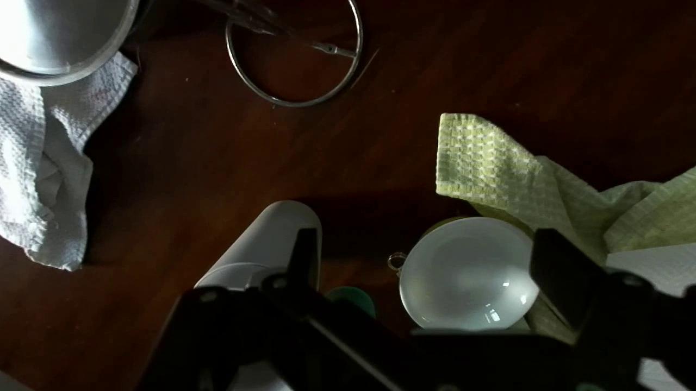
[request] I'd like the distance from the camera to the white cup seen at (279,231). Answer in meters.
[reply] 0.33 m
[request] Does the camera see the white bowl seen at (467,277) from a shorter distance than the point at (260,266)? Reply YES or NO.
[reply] NO
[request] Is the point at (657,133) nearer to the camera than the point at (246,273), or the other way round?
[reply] the point at (246,273)
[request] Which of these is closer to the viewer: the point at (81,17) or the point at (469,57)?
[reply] the point at (81,17)
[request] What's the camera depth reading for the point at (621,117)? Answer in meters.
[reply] 0.39 m
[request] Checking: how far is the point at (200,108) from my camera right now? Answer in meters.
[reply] 0.39 m
